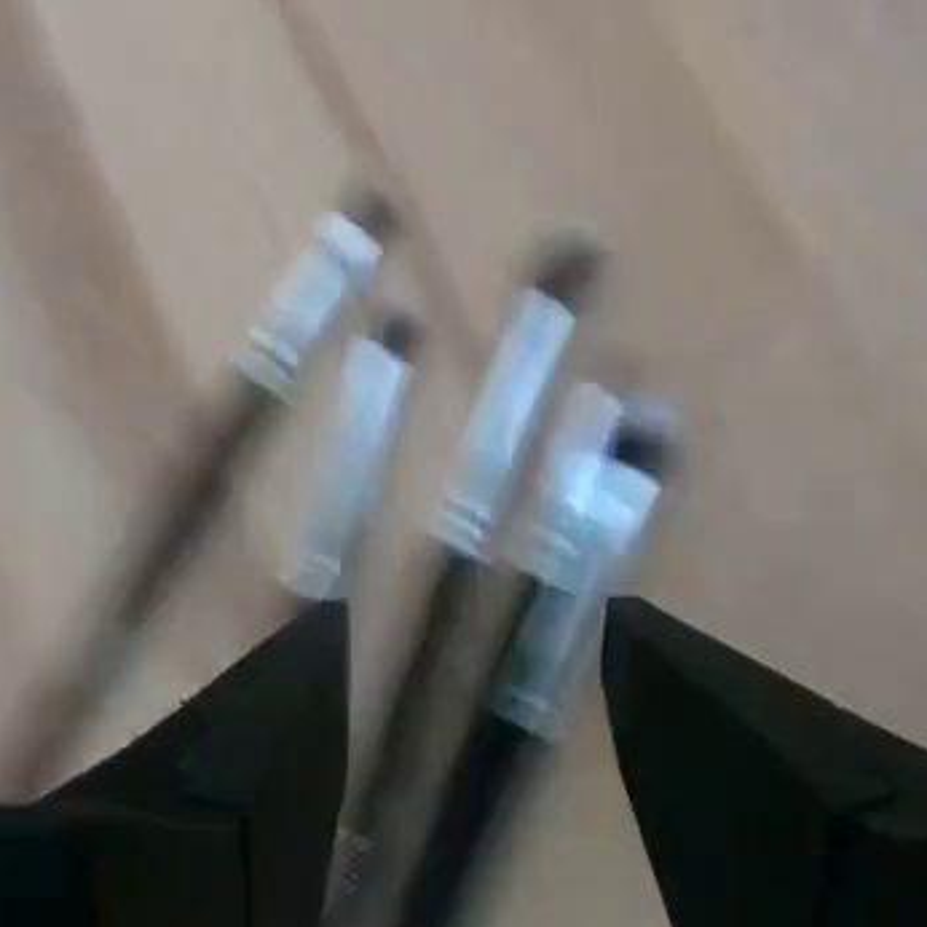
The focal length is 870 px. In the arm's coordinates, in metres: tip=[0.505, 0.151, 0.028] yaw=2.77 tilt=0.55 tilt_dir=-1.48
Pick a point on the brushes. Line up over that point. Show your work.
Brushes: pixel (448, 507)
Going straight down, the gripper lands at: (492, 626)
Gap right in the picture ~ -0.007 m
Gap up in the picture ~ 0.018 m
Picture right, in the arm's axes = (cos(yaw), sin(yaw)) = (cos(2.77), sin(2.77)) = (-0.932, 0.363)
Picture up, in the arm's axes = (-sin(yaw), cos(yaw)) = (-0.363, -0.932)
Move = gap right * picture right + gap up * picture up = -0.007 * (-0.932, 0.363) + 0.018 * (-0.363, -0.932) = (0.000, -0.019) m
New position = tip + move = (0.505, 0.151) + (0.000, -0.019) = (0.505, 0.132) m
Distance to move = sqrt(0.000**2 + (-0.019)**2) = 0.019 m
Lined up to begin with (within 0.02 m)? 0.019 < 0.02, so yes
